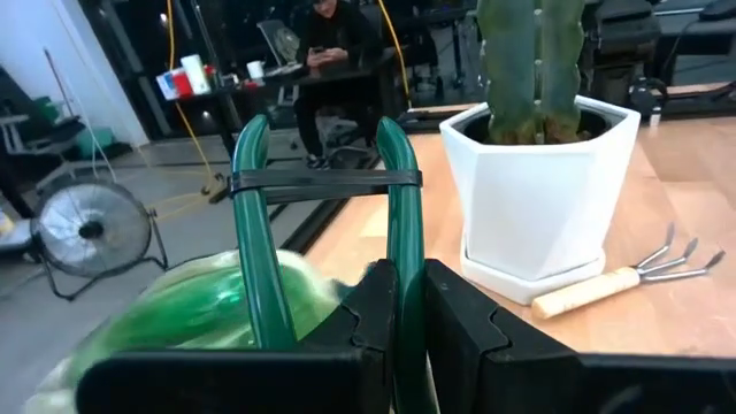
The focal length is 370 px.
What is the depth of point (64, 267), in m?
1.920
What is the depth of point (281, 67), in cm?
227.2
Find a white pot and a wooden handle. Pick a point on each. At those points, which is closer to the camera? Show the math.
White pot: at (537, 190), depth ≈ 26.2 cm
Wooden handle: at (581, 293), depth ≈ 29.5 cm
Comparison: 26.2 < 29.5
Closer: white pot
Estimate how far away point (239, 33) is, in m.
3.380
